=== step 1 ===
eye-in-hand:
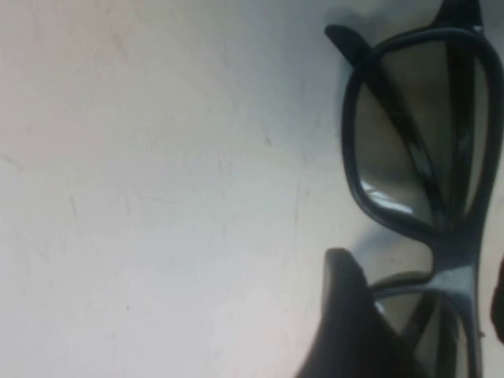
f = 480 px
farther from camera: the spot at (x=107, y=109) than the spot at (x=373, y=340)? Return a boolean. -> true
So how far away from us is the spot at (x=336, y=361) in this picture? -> about 6.4 cm
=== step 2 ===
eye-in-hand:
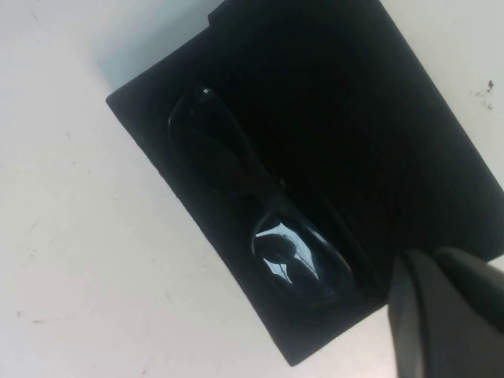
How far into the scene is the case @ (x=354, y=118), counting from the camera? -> about 23.8 cm
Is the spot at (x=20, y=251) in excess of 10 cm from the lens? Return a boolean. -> true
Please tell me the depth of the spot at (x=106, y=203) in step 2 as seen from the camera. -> about 27.9 cm
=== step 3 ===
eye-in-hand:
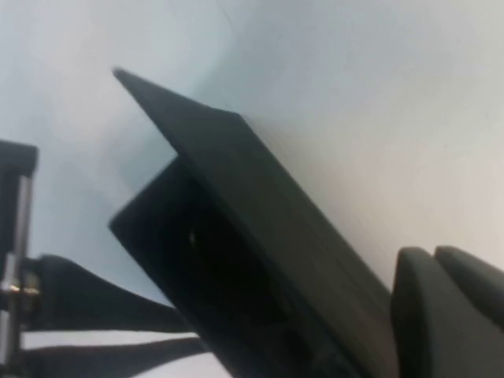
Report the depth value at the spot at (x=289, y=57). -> about 21.9 cm
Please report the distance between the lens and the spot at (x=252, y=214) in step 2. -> about 24.5 cm
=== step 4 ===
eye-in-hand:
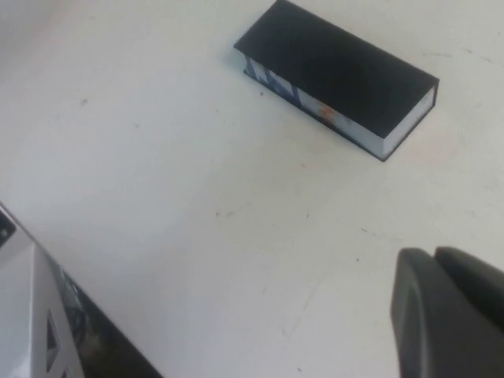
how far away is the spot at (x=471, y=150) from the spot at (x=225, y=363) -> about 25.6 cm
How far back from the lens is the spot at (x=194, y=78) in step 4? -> about 50.0 cm
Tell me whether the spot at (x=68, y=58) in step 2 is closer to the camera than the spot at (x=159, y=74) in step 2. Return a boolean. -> false
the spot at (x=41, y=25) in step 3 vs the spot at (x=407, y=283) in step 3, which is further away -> the spot at (x=41, y=25) in step 3
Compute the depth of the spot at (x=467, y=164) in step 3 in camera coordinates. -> about 19.5 cm
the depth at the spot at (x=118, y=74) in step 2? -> about 27.9 cm
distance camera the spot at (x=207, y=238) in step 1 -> about 17.5 cm
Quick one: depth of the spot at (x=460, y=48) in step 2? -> about 27.6 cm
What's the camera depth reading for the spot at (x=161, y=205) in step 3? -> about 20.9 cm
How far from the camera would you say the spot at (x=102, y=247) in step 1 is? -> about 17.7 cm
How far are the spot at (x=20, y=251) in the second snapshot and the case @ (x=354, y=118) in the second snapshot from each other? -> about 20.3 cm
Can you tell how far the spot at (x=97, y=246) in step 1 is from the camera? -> about 17.7 cm
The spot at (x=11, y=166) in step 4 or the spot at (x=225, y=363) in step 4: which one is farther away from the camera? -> the spot at (x=11, y=166) in step 4
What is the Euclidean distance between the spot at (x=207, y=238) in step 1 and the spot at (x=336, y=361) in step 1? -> about 11.5 cm
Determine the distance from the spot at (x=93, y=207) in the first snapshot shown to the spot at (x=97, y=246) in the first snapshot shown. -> about 1.5 cm
